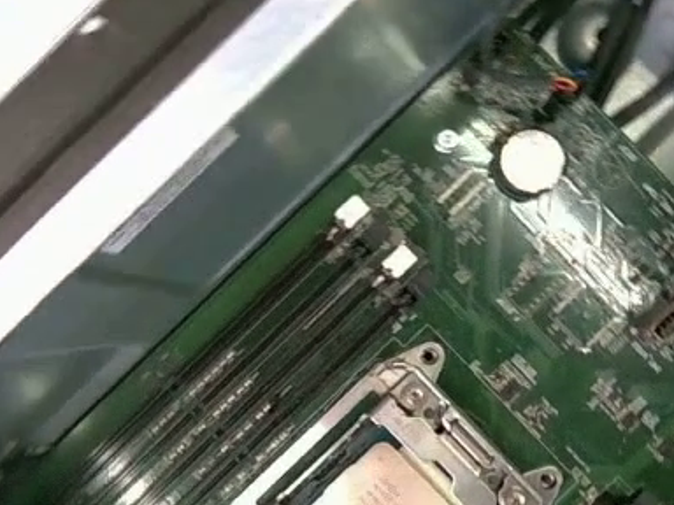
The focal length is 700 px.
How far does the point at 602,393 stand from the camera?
0.223 metres

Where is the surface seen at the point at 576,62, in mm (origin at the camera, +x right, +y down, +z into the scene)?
(83, -65, 249)

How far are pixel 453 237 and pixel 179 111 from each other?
0.529ft

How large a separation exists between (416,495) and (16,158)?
6.75 inches

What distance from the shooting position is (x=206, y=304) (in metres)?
0.223

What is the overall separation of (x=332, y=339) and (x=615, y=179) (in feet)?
0.346

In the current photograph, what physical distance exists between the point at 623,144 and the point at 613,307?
5.3 cm

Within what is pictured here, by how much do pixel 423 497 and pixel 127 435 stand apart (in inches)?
3.80

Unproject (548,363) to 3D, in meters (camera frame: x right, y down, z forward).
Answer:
(0.069, 0.036, 0.224)

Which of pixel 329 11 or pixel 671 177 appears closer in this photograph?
pixel 329 11

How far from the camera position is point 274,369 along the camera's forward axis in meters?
0.220

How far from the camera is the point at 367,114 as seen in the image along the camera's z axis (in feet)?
0.658

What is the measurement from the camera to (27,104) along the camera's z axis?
2.97 inches

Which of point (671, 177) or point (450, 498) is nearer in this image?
point (450, 498)

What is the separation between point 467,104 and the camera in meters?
0.232

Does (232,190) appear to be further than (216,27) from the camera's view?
Yes

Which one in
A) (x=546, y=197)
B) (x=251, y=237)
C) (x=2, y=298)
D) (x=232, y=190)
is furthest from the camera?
(x=546, y=197)

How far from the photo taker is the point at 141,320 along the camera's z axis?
0.594 feet

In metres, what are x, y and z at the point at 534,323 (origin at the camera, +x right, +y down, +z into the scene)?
(0.064, 0.023, 0.225)

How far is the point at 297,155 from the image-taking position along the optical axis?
175 millimetres

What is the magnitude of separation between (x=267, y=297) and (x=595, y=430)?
11.5cm

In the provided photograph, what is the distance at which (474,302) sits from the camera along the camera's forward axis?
225 millimetres

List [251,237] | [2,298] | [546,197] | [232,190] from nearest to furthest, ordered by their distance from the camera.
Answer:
[2,298] → [232,190] → [251,237] → [546,197]
